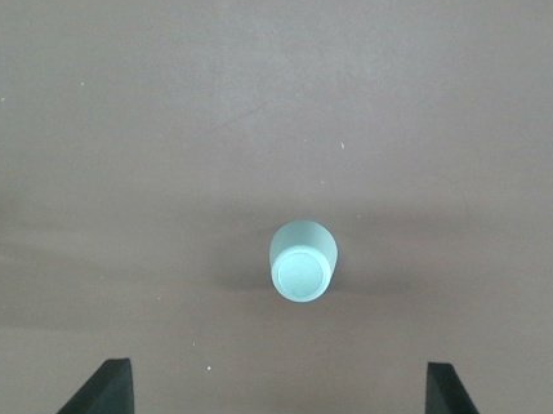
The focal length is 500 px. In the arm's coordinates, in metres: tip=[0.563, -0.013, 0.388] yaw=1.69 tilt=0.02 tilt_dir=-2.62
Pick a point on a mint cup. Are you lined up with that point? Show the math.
Mint cup: at (304, 248)
Spot straight below the gripper: (306, 210)
Offset right in the picture ≈ -0.001 m
Offset up in the picture ≈ -0.025 m
Picture right, in the arm's axes = (cos(yaw), sin(yaw)) = (cos(1.69), sin(1.69)) = (-0.119, 0.993)
Picture up, in the arm's axes = (-sin(yaw), cos(yaw)) = (-0.993, -0.119)
Move = offset right × picture right + offset up × picture up = -0.001 × (-0.119, 0.993) + (-0.025) × (-0.993, -0.119) = (0.025, 0.002) m
New position = tip + move = (0.563, -0.013) + (0.025, 0.002) = (0.588, -0.011) m
Distance to move = √(0.025² + 0.002²) = 0.025 m
Lined up (within 0.02 m)? 0.025 ≥ 0.02, so no
